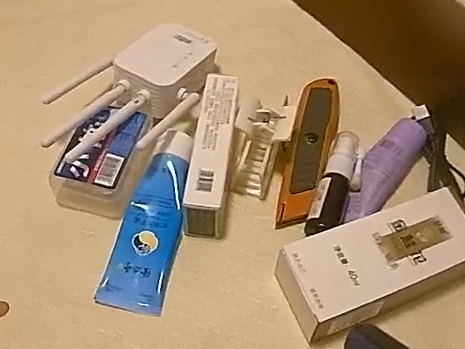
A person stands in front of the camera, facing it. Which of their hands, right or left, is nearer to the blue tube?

right

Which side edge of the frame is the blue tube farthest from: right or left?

right

